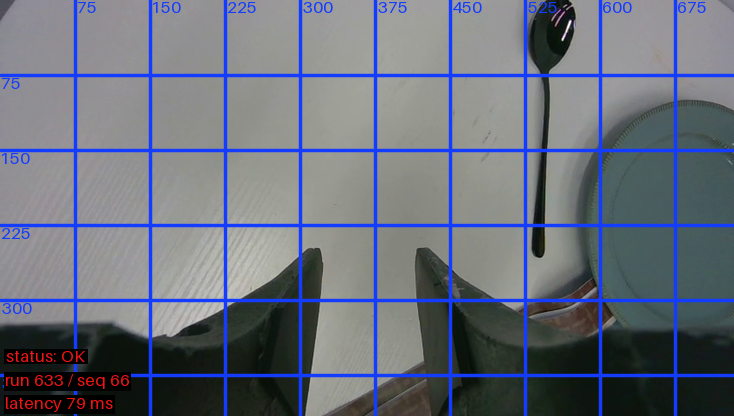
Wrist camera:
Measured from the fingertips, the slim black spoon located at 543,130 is 0.232 metres away.
